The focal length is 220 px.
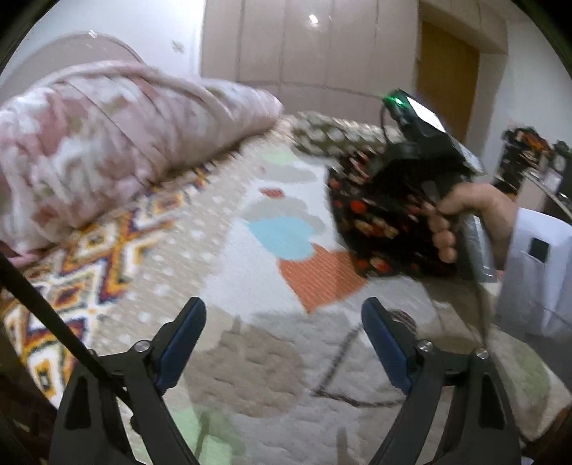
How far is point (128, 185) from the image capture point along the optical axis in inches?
13.25

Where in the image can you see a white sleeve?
(536, 258)

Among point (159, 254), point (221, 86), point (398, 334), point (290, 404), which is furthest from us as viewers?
point (221, 86)

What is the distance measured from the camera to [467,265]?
14.4 cm

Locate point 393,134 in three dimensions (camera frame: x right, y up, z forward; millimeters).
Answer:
(344, 329, 573)

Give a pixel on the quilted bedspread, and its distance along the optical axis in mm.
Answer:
(250, 376), 147 mm

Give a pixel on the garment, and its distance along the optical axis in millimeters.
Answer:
(372,222), 218 millimeters

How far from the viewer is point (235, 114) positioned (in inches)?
19.82

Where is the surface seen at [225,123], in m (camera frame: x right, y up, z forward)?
(-0.146, 0.289, 0.480)

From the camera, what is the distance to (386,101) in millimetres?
201

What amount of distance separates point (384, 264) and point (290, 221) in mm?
151

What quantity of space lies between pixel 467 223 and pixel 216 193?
36.7 centimetres

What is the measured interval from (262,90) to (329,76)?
25.83 inches

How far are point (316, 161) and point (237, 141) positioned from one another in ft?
0.850

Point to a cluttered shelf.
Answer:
[529, 150]

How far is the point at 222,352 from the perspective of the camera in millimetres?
161

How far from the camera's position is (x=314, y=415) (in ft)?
0.403

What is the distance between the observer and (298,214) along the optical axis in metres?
0.340

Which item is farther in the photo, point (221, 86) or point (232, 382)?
point (221, 86)

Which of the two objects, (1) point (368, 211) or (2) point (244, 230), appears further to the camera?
(2) point (244, 230)

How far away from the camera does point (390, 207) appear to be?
0.208m

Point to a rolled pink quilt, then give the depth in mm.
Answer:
(107, 143), 259 mm
